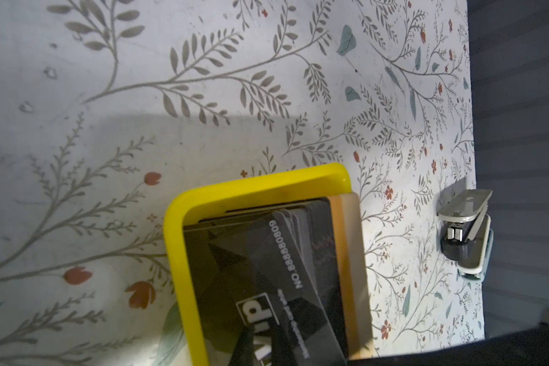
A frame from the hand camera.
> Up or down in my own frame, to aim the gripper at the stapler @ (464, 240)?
Down.
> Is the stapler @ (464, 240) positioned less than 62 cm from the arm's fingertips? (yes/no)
Yes.
